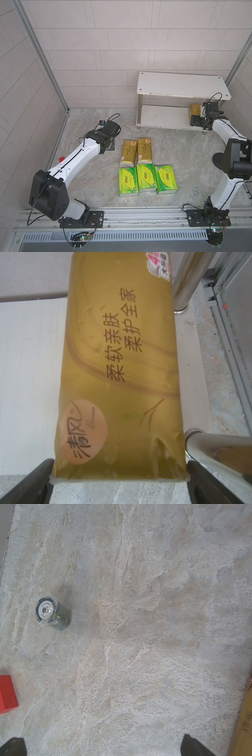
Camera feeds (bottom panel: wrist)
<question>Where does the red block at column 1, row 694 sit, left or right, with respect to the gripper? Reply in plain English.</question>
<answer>left</answer>
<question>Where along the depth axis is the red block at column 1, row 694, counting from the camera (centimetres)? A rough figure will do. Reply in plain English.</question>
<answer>The depth is 28 cm.</answer>
